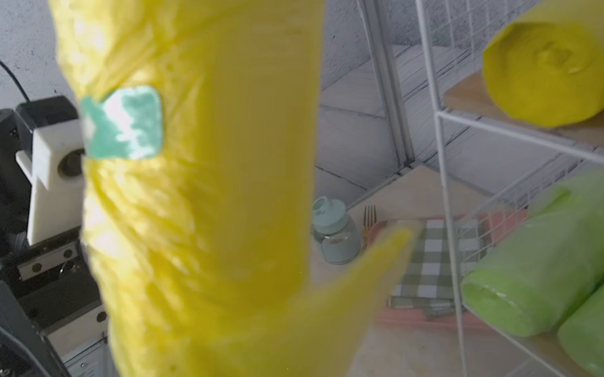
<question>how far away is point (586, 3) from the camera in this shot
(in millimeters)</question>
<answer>165mm</answer>
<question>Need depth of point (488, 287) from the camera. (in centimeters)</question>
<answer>28.6cm</answer>
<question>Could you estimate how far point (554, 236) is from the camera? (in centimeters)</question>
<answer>28.4cm</answer>
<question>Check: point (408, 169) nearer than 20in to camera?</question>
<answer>no</answer>
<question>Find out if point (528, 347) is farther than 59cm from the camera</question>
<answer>no</answer>
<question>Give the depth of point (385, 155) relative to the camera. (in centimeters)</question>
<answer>89.1cm</answer>
